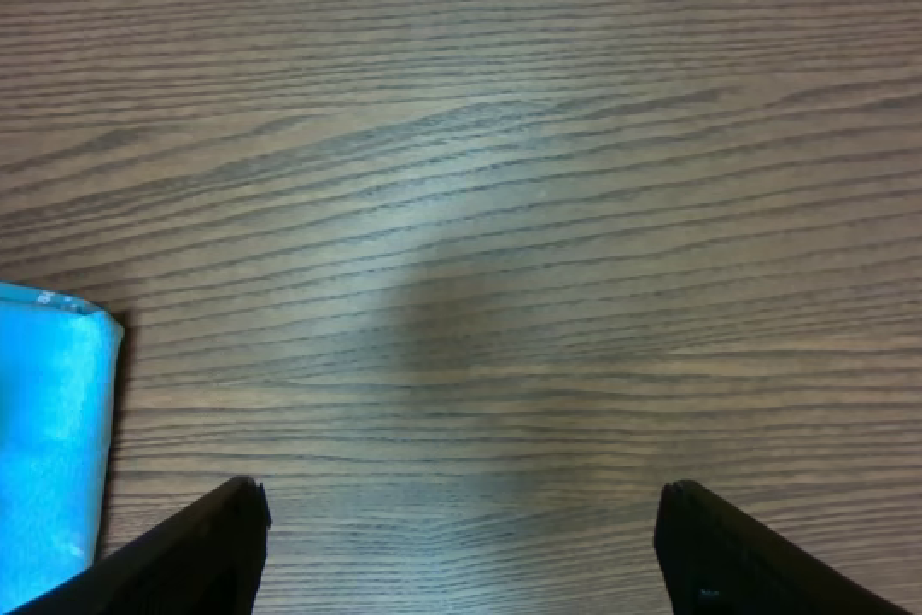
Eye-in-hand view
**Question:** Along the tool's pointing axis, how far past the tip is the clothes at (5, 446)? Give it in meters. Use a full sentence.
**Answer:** The remaining forward travel before the fingers are even with the clothes at (5, 446) is 0.118 m.

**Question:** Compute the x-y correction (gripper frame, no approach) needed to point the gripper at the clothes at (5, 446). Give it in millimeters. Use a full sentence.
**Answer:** To line the gripper up with the clothes at (5, 446) in its own frame, it should move 199 mm left and 84 mm down.

